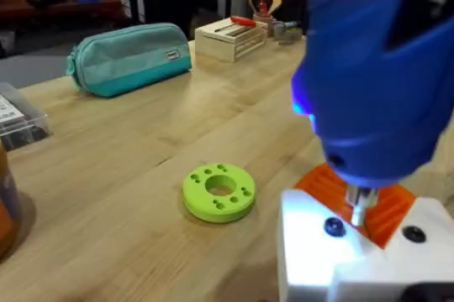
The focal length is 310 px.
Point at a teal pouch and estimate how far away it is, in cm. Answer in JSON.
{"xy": [127, 55], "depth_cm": 53.2}
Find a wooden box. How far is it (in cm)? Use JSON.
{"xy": [235, 38], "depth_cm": 69.8}
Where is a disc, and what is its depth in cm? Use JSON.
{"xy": [219, 192], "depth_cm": 37.9}
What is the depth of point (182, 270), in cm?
29.8
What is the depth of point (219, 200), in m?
0.348
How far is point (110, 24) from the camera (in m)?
2.410
